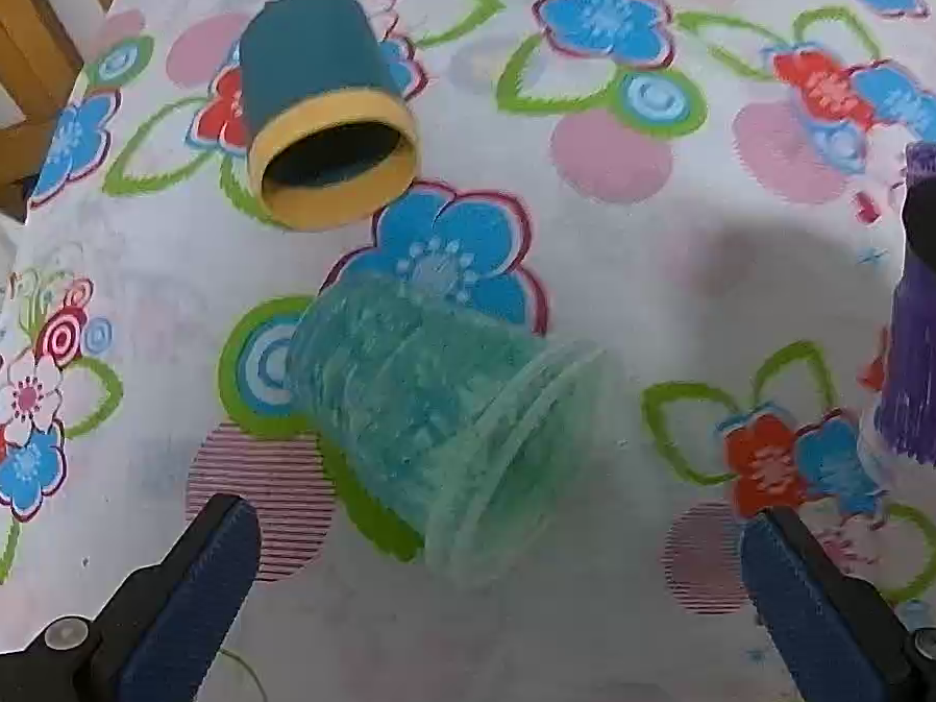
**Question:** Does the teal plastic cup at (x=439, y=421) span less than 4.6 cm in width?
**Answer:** No

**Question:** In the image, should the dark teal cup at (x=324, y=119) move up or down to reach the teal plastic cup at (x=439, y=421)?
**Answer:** down

